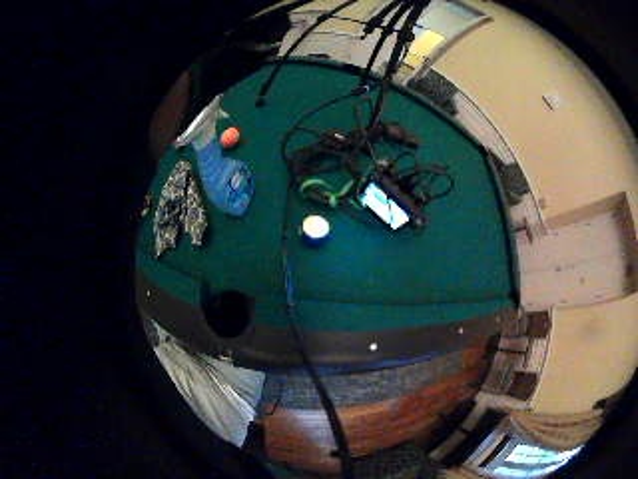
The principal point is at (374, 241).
[request] Order the point at (367, 206) and the point at (254, 270) by distance to the camera: which is closest?
A. the point at (367, 206)
B. the point at (254, 270)
[reply] B
[request] what is distance of the point at (367, 152) to the camera
A. 0.10 metres
B. 0.43 metres
C. 0.21 metres
[reply] B
[request] Which one is closer up, the point at (369, 260) or the point at (339, 120)?
A. the point at (369, 260)
B. the point at (339, 120)
[reply] A
[request] Tell me how far into the scene the point at (399, 256) sits, measured from the camera.
A. 1.57 metres
B. 0.77 metres
C. 3.19 metres
D. 0.38 metres
[reply] D
[request] Estimate depth: the point at (471, 242).
A. 0.50 metres
B. 0.24 metres
C. 2.18 metres
D. 1.05 metres
[reply] A
